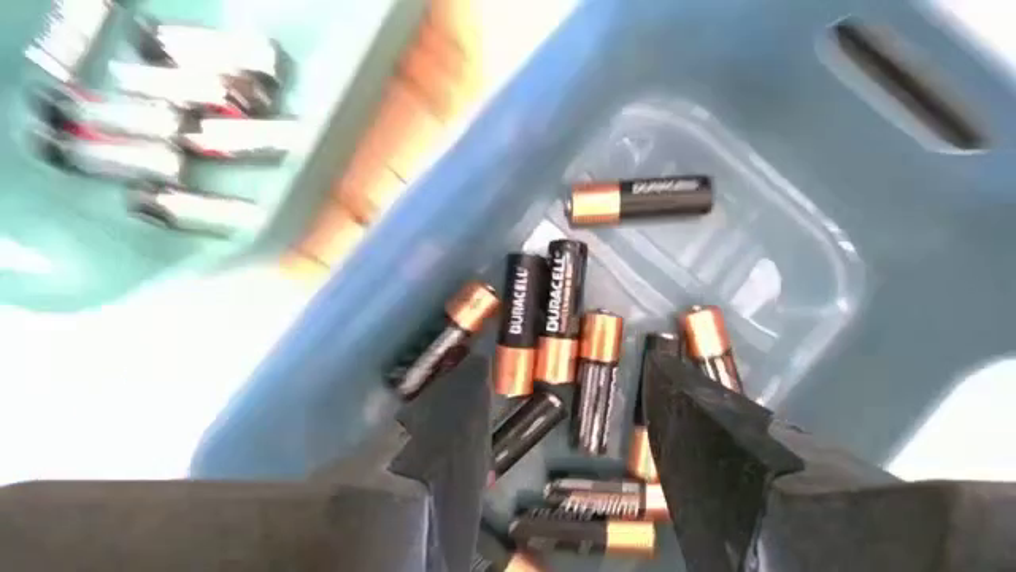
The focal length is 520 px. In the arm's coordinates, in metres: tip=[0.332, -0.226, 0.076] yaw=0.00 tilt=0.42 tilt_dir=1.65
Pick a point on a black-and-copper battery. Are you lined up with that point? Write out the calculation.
Black-and-copper battery: at (605, 204)
Going straight down, the gripper lands at: (554, 359)
Error right in the image ≈ 0.017 m
Error up in the image ≈ 0.051 m
Image right, in the arm's axes = (cos(yaw), sin(yaw)) = (cos(0.00), sin(0.00)) = (1.000, 0.000)
Image up, in the arm's axes = (-sin(yaw), cos(yaw)) = (0.000, 1.000)
Move = error right × image right + error up × image up = 0.017 × (1.000, 0.000) + 0.051 × (0.000, 1.000) = (0.017, 0.051) m
Goal = tip + move = (0.332, -0.226) + (0.017, 0.051) = (0.349, -0.175) m
Distance to move = √(0.017² + 0.051²) = 0.054 m
Lined up (within 0.02 m)? 0.054 ≥ 0.02, so no
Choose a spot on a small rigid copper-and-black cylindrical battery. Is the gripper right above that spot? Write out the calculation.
Small rigid copper-and-black cylindrical battery: at (527, 264)
Going straight down, the gripper lands at: (554, 359)
Error right in the image ≈ -0.008 m
Error up in the image ≈ 0.031 m
Image right, in the arm's axes = (cos(yaw), sin(yaw)) = (cos(0.00), sin(0.00)) = (1.000, 0.000)
Image up, in the arm's axes = (-sin(yaw), cos(yaw)) = (0.000, 1.000)
Move = error right × image right + error up × image up = -0.008 × (1.000, 0.000) + 0.031 × (0.000, 1.000) = (-0.008, 0.031) m
Goal = tip + move = (0.332, -0.226) + (-0.008, 0.031) = (0.324, -0.195) m
Distance to move = √((-0.008)² + 0.031²) = 0.032 m
Lined up (within 0.02 m)? 0.032 ≥ 0.02, so no
